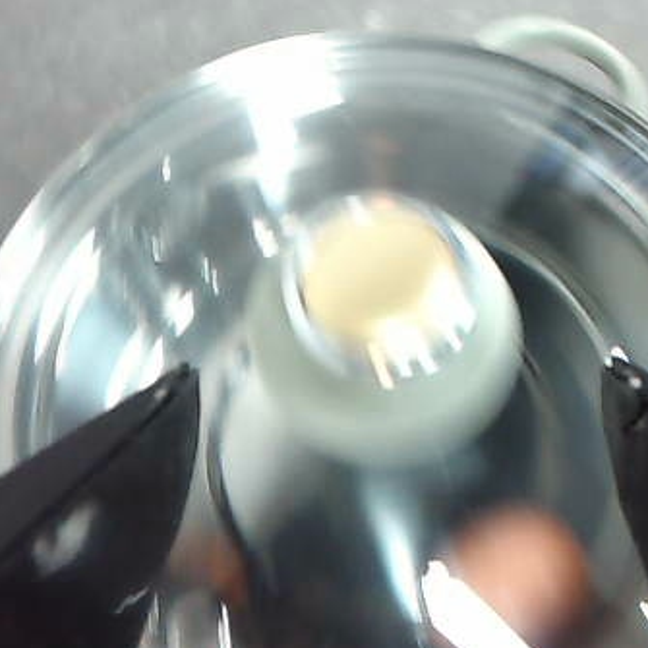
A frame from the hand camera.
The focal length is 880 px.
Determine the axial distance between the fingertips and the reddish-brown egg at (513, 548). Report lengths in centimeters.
12.9
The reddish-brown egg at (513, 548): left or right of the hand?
right
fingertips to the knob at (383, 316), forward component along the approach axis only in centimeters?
7.0
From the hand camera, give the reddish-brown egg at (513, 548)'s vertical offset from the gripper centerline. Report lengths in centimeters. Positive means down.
+14.3
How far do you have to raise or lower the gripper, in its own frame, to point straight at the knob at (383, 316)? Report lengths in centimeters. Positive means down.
+2.4
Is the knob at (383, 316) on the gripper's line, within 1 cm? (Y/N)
N.
